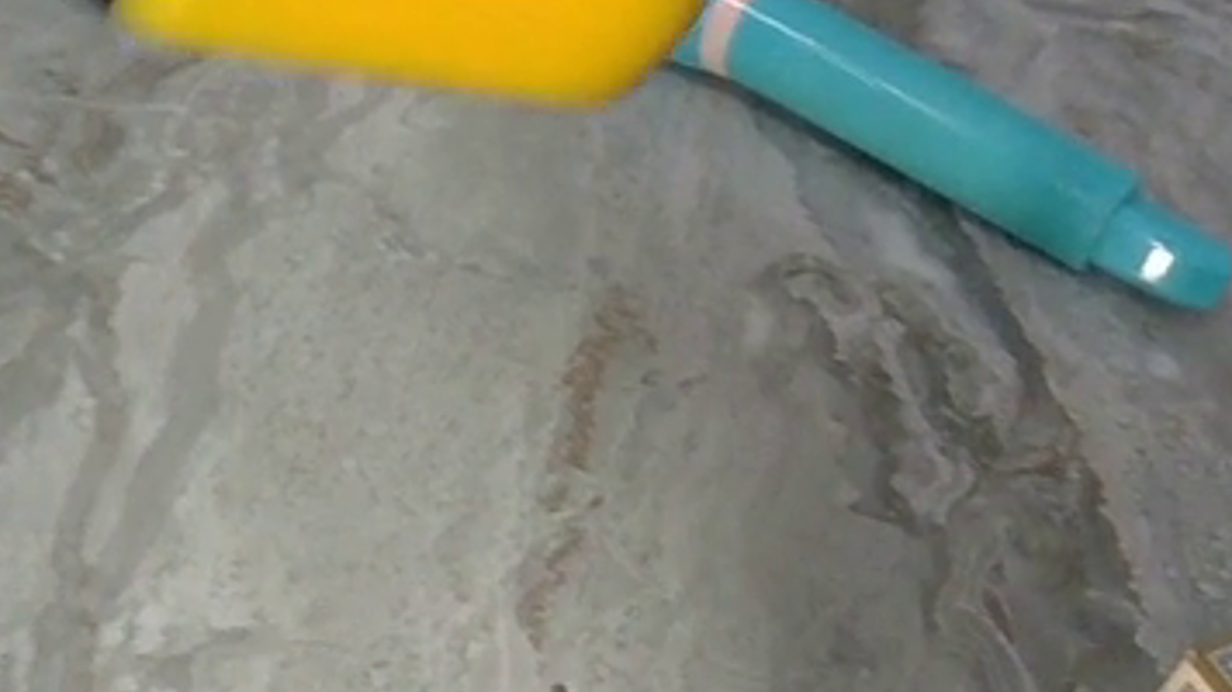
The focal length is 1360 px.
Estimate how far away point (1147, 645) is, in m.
0.31
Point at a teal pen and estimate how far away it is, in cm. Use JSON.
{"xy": [766, 32], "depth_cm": 42.4}
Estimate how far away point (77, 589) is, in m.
0.29
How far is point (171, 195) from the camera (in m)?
0.39
